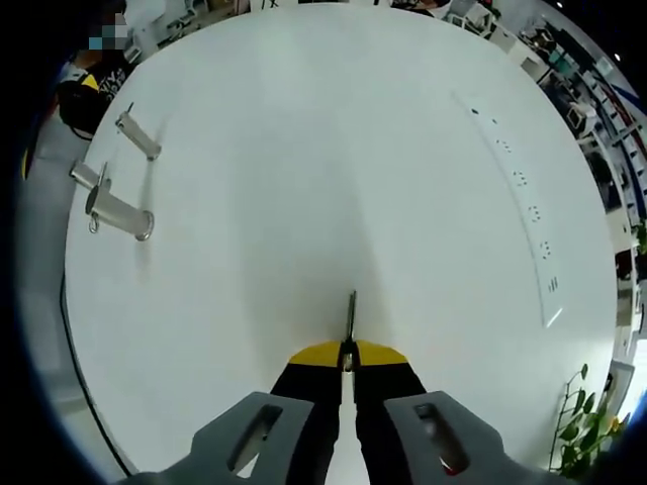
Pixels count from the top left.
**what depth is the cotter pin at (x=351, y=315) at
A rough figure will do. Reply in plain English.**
The cotter pin at (x=351, y=315) is at a depth of 5 in.

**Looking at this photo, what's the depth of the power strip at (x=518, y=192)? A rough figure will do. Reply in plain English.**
The range from the camera to the power strip at (x=518, y=192) is 6 in.

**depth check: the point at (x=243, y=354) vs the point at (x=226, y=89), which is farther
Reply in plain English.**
Between the point at (x=243, y=354) and the point at (x=226, y=89), the one lying at greater depth is the point at (x=226, y=89).

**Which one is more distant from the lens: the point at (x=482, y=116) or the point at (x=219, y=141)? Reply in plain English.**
Of the point at (x=482, y=116) and the point at (x=219, y=141), the one with the larger depth is the point at (x=482, y=116).

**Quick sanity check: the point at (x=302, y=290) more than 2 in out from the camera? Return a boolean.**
True

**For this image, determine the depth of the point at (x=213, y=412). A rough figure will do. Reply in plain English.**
The distance from the camera to the point at (x=213, y=412) is 4 in.

